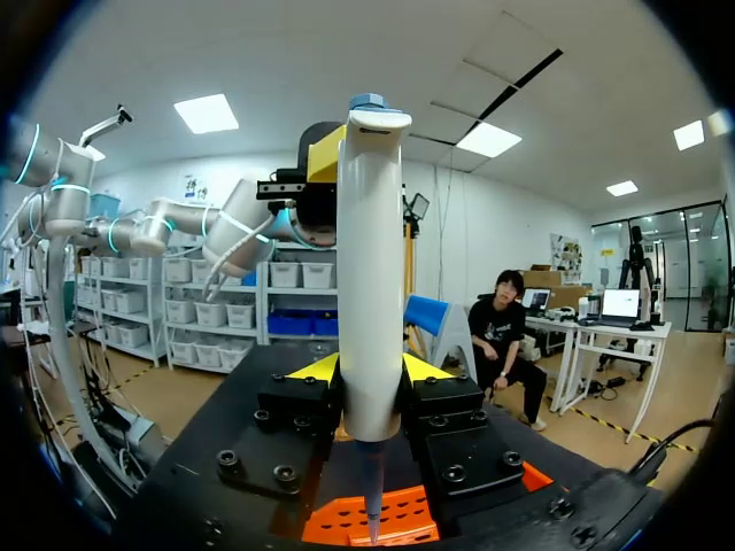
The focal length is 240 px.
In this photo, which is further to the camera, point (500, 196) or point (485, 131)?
point (500, 196)

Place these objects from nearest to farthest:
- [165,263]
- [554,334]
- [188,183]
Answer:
[165,263]
[188,183]
[554,334]

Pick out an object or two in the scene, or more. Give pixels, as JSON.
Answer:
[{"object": "white pipette", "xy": [373, 287]}]

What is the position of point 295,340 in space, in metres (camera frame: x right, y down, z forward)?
(-0.790, 0.749, 2.338)

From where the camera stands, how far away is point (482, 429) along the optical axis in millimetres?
54

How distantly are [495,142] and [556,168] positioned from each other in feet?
4.111

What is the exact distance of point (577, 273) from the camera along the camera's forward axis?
11.959ft

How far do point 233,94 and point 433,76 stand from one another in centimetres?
174.5

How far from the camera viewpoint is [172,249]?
6.935 feet

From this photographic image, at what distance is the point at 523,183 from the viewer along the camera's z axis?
10.703 feet

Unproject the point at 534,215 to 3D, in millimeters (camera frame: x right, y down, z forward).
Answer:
(2821, -913, 3464)

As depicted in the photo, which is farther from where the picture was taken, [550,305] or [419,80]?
[550,305]

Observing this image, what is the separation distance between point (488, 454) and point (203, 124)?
2.923 meters

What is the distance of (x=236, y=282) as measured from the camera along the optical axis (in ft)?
6.749

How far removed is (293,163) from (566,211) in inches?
200.16

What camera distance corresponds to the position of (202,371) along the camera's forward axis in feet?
6.400

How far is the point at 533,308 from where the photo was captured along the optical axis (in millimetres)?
1913

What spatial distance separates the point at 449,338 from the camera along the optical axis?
40.2cm
